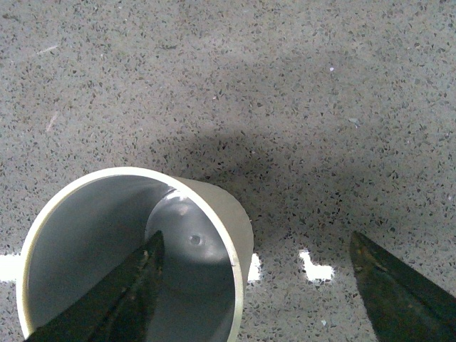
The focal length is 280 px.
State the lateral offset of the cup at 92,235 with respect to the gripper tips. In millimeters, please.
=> Left 70 millimeters.
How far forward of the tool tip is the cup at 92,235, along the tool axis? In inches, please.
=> 0.9 inches.
